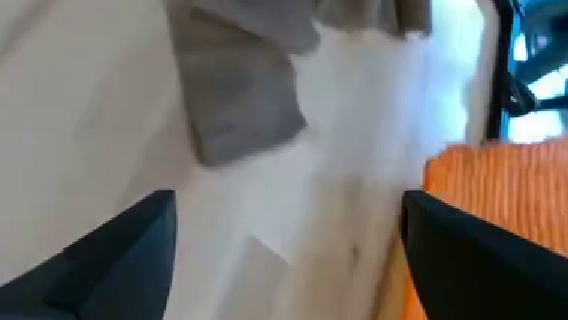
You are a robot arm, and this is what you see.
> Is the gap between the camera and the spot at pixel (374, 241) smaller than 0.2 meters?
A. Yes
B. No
B
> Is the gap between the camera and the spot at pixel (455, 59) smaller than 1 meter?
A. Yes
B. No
A
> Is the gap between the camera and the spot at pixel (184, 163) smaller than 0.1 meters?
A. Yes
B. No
B
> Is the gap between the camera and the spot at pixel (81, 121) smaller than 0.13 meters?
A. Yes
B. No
B
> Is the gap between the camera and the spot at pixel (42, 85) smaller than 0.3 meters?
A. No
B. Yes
B
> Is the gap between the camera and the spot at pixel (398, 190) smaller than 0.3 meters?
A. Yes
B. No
B
